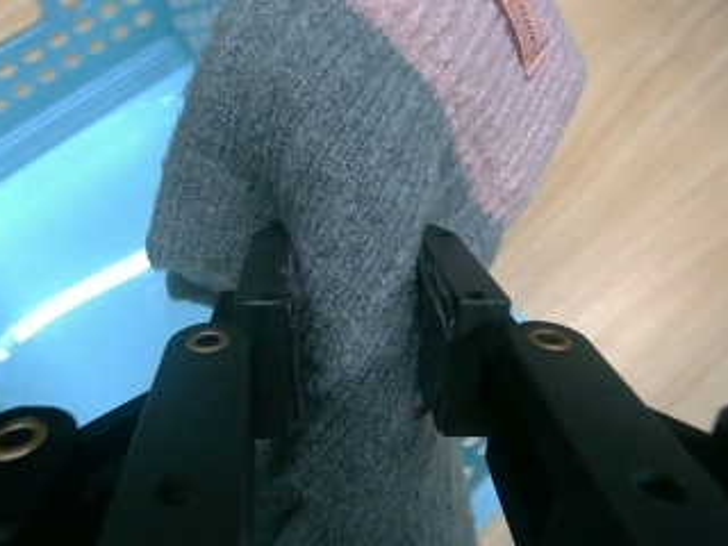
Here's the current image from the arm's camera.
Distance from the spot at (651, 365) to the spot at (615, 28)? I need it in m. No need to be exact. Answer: About 0.22 m.
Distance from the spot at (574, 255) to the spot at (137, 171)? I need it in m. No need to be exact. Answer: About 0.25 m.
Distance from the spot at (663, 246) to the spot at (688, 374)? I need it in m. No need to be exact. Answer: About 0.07 m.
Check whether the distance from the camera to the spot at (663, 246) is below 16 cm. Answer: No.
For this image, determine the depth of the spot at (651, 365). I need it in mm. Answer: About 284 mm.
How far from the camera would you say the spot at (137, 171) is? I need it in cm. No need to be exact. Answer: About 26 cm.
